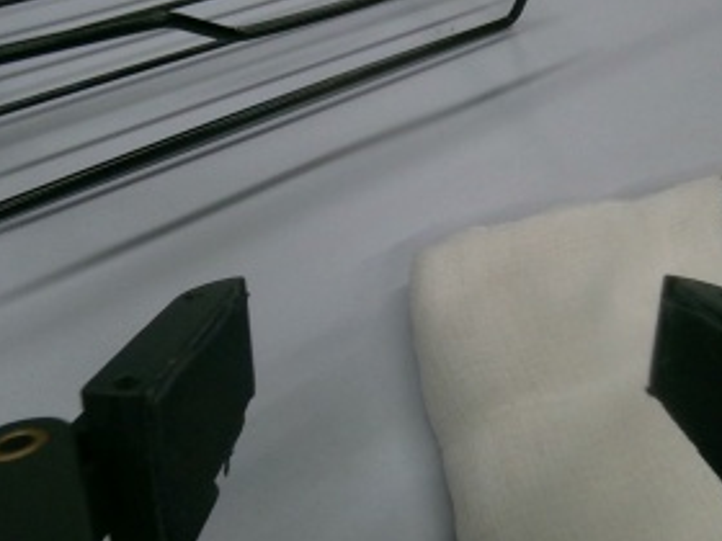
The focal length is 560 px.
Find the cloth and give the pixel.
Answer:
[565,382]

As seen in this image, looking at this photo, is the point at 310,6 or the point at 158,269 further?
the point at 310,6

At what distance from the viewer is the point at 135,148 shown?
0.570 ft

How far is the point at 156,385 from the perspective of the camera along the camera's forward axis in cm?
6.6

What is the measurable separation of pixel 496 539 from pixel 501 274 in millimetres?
64

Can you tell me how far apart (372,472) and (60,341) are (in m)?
0.08

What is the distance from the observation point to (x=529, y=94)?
203mm

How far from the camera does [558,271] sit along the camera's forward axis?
14.8cm

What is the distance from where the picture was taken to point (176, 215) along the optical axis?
16.4 centimetres

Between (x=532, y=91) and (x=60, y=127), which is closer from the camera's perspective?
(x=60, y=127)

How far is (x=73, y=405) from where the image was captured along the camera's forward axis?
135mm

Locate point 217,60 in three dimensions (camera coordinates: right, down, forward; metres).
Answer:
(-0.049, -0.072, 0.195)

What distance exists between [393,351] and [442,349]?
1.5 cm

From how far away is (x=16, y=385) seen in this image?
0.448 ft

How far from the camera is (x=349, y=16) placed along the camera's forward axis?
213mm

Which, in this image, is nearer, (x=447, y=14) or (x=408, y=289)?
(x=408, y=289)

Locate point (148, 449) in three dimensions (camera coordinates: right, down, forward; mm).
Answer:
(-24, 20, 65)

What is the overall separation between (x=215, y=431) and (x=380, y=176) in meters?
0.11
